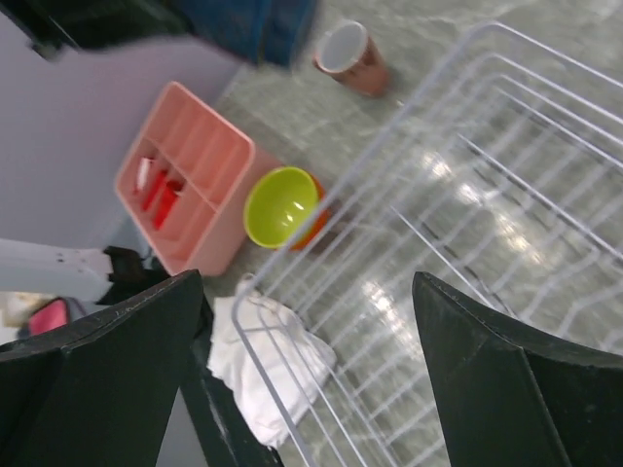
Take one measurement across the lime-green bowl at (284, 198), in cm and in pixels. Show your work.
Physical size: about 11.4 cm
Edge pixels: (249, 237), (307, 172)
Apparent size = sqrt((307 - 249)^2 + (237 - 172)^2) = 87 px
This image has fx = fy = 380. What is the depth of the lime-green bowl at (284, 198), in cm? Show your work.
Depth = focal length * physical size / apparent size = 380 * 11.4 / 87 = 49.8 cm
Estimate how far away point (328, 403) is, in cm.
47.5
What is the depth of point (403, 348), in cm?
43.9
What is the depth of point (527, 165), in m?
0.405
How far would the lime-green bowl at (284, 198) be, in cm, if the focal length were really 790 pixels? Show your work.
Depth = focal length * physical size / apparent size = 790 * 11.4 / 87 = 103.5 cm
